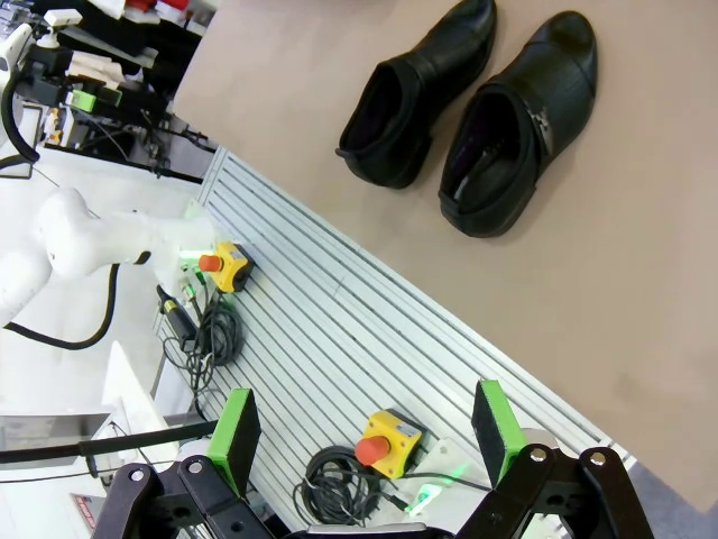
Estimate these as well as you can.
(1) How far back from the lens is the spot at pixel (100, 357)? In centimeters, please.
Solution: Approximately 152.0cm.
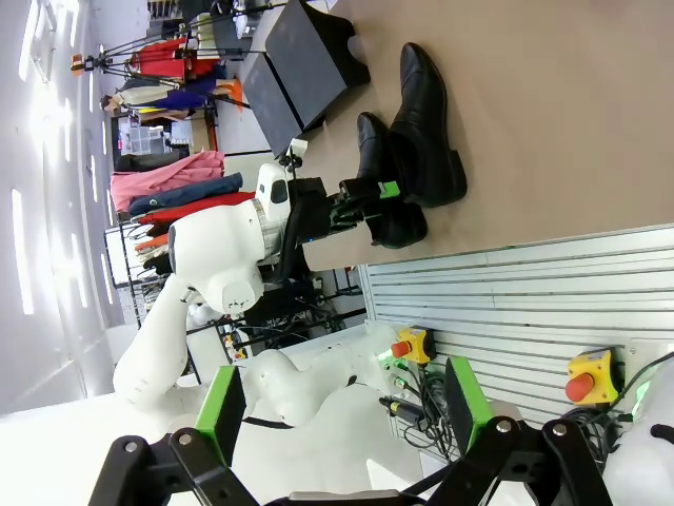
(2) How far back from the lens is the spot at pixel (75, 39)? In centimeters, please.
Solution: Approximately 381.2cm.
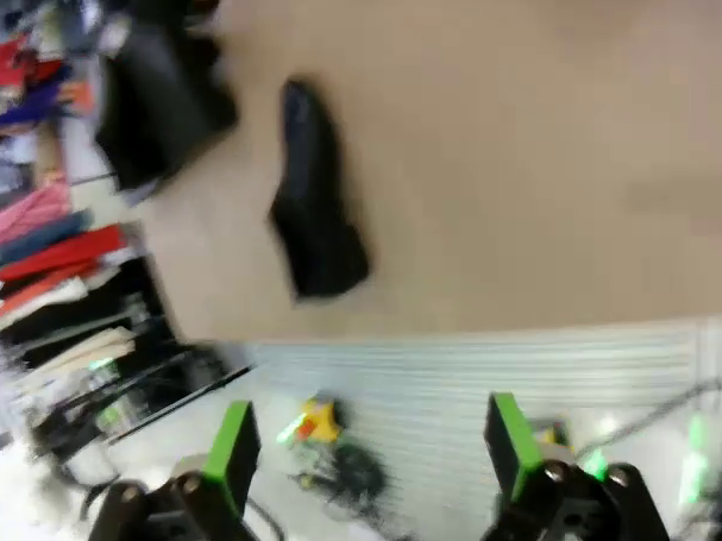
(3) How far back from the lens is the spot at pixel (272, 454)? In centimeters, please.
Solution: Approximately 94.1cm.
